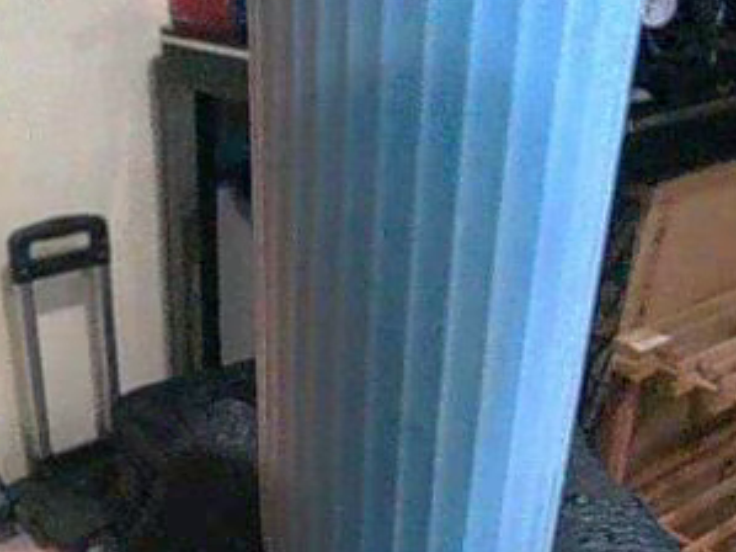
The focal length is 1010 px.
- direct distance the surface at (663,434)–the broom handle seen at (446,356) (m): 1.162
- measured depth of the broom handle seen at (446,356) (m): 0.059
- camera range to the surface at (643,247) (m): 1.064
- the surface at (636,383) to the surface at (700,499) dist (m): 0.156
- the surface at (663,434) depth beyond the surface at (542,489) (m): 1.093
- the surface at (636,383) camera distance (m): 1.024
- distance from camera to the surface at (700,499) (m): 1.064
